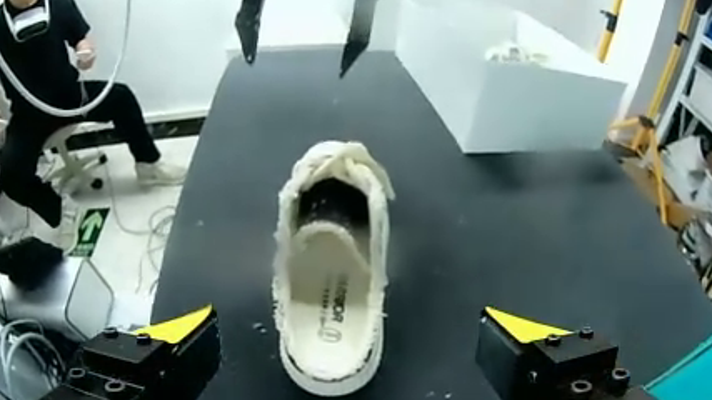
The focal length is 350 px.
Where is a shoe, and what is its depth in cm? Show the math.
Position in the image: (330, 265)
Edges: (272, 264), (385, 273)
Apparent size = √((385 - 272)² + (273 - 264)²) = 113 px
Actual size ≈ 8.1 cm
Distance from the camera = focal length · actual size / apparent size = 350 · 8.1 / 113 = 25.1 cm
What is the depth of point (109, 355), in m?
0.064
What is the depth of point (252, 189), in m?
0.398
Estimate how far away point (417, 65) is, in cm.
61.6
